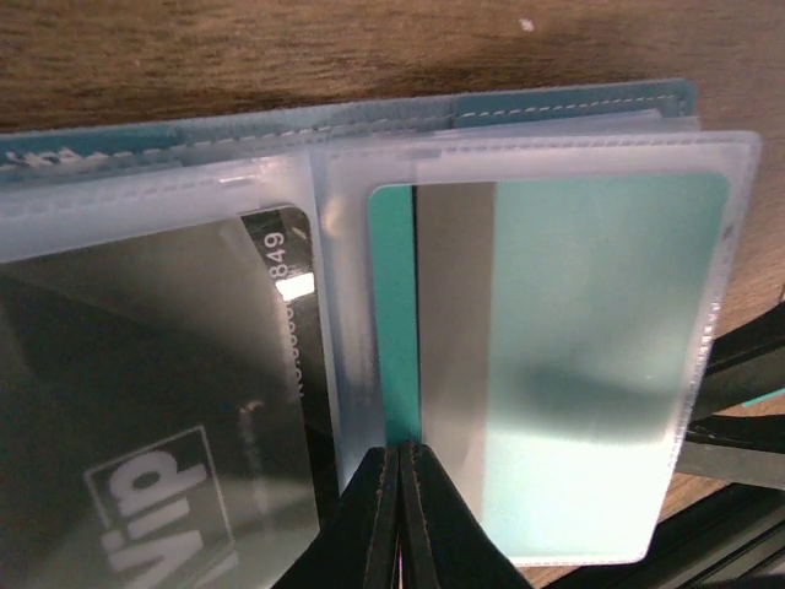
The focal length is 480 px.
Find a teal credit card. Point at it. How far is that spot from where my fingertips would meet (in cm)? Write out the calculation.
Where the fingertips would meet: pixel (400, 473), depth ≈ 9.5 cm
Teal credit card: pixel (541, 301), depth ≈ 7.9 cm
Ahead = object depth − fingertip depth = 7.9 − 9.5 = -1.6 cm
Right of the fingertips ≈ 2.3 cm
Down from the fingertips ≈ -3.4 cm
Straight-line distance = √(ahead² + right² + down²) = √((-1.6)² + 2.3² + (-3.4)²) = 4.4 cm
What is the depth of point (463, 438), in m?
0.091
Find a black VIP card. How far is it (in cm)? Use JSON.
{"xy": [167, 432], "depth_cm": 6.3}
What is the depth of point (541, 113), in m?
0.083
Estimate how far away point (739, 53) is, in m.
0.108
